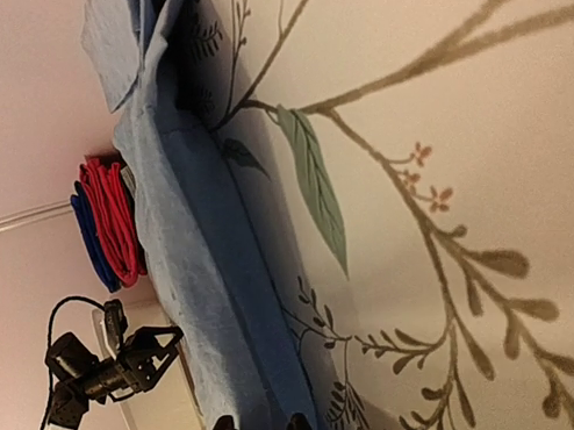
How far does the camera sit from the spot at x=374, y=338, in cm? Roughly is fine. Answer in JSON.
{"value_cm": 8}
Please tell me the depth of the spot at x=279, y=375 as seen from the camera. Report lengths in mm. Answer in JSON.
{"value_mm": 111}
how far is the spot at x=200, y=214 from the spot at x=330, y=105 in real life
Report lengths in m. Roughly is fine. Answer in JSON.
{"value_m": 0.06}
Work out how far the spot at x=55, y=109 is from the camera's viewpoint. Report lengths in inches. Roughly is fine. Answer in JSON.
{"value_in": 19}
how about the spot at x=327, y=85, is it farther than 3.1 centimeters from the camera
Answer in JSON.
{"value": true}
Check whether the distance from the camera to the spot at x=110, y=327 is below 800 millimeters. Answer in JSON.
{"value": true}
